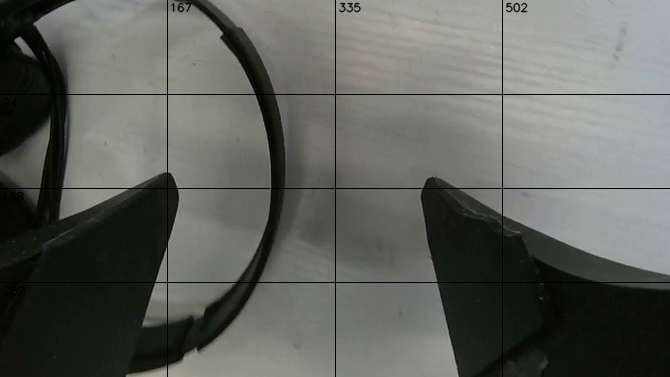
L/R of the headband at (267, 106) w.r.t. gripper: left
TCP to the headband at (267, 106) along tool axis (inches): 1.5
